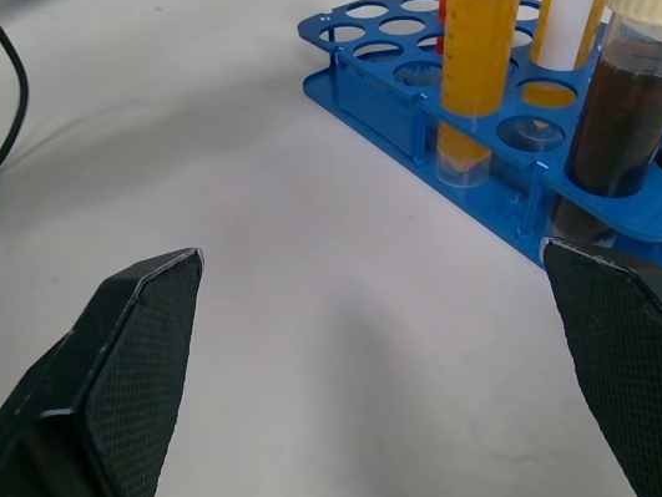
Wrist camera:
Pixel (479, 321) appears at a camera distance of 19.6 centimeters.
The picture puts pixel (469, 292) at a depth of 20.8 centimeters.
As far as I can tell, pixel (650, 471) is 6.9 centimeters from the camera.
